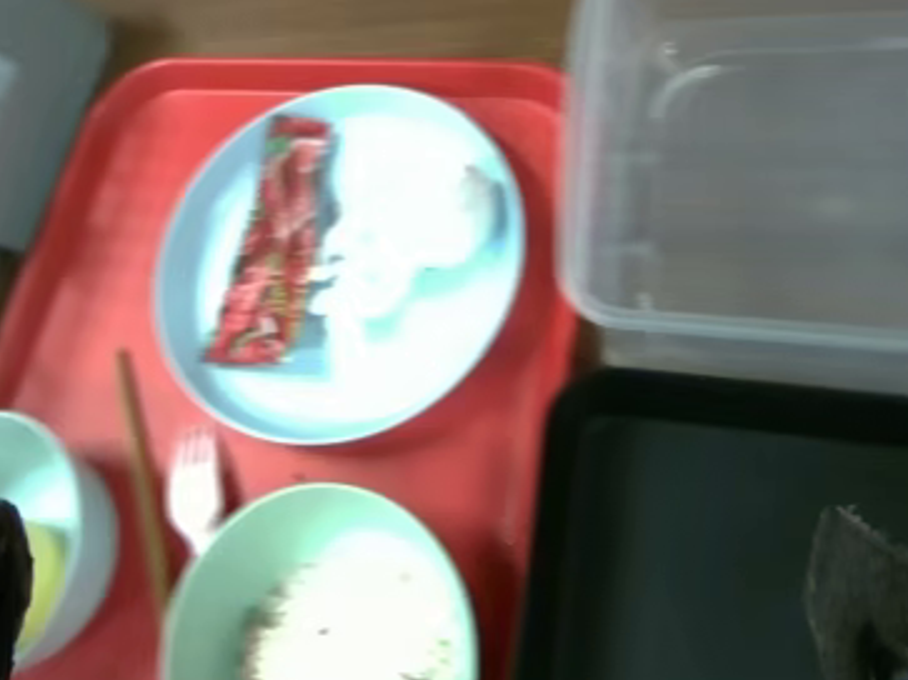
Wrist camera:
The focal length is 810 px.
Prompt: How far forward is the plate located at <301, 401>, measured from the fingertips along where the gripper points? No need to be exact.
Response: Estimated 9 inches.

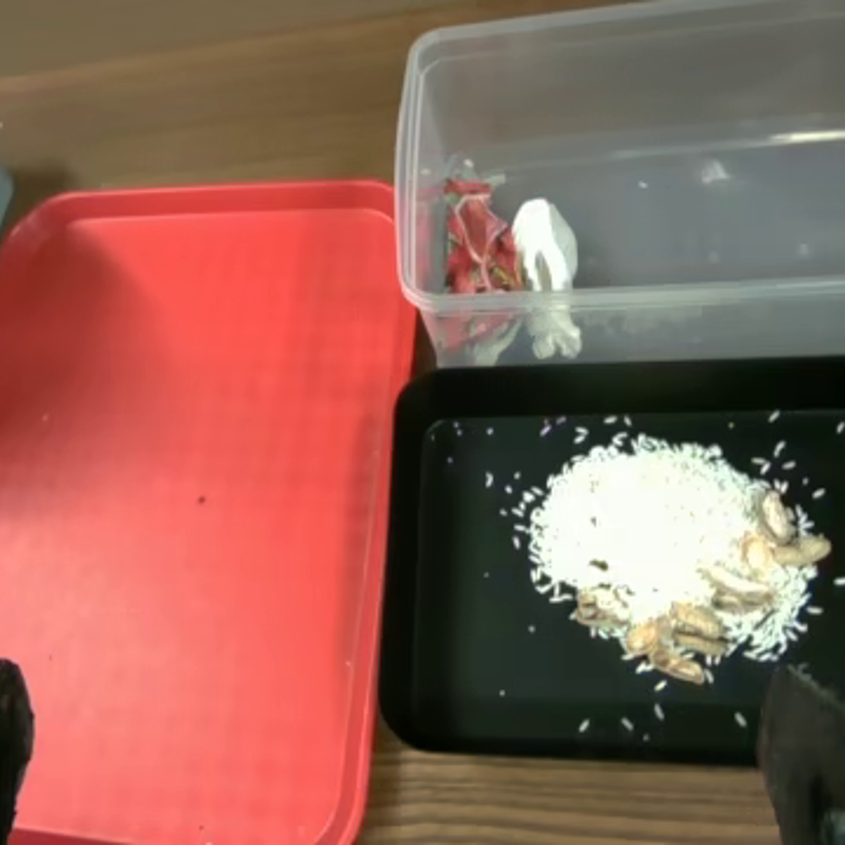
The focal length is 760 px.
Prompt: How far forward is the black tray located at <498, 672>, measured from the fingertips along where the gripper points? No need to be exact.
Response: Estimated 8 inches.

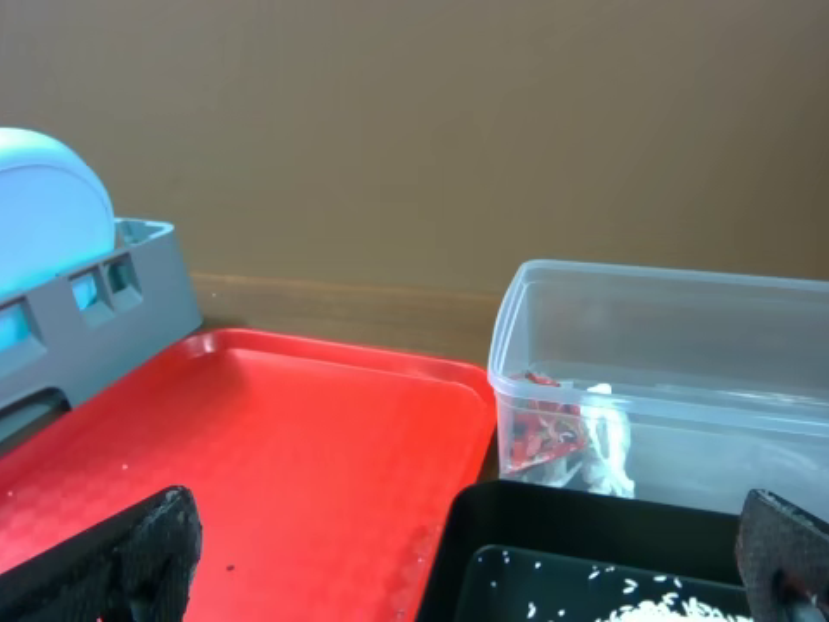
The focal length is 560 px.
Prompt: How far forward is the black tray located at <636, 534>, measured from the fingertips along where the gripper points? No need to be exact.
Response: Estimated 6 inches.

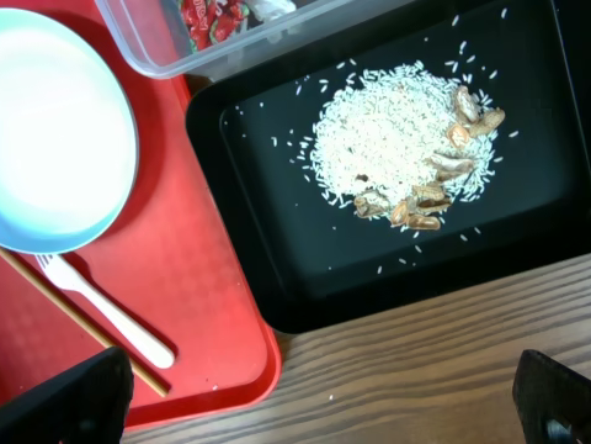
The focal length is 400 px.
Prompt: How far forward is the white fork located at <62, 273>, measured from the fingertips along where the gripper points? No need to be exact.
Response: Estimated 9 inches.

